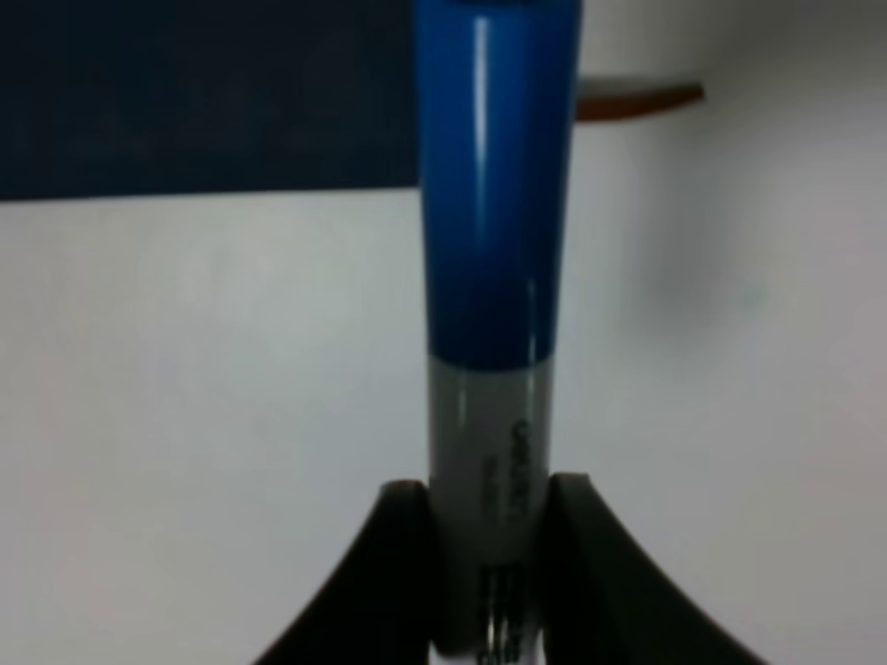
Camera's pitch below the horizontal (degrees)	64°
